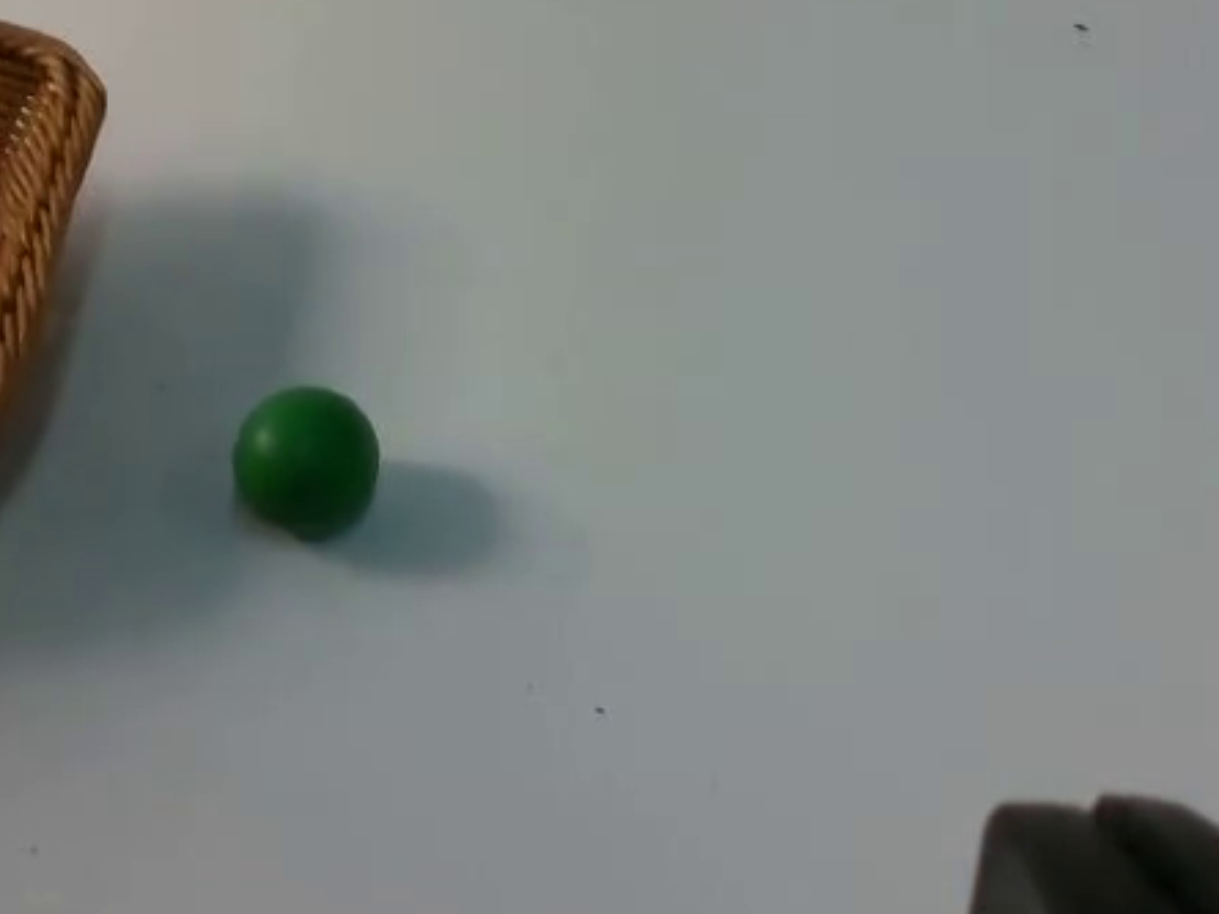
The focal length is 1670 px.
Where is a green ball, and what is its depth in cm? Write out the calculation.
Position in the image: (308, 446)
Opposite edges: (306, 388), (306, 539)
Size in the image = 539 − 388 = 151 px
Actual size ≈ 4.5 cm
Distance = focal length × actual size / size in the image = 1670 × 4.5 / 151 = 49.8 cm
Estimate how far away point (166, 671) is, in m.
0.48
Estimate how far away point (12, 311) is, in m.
0.52
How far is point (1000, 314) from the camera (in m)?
0.56
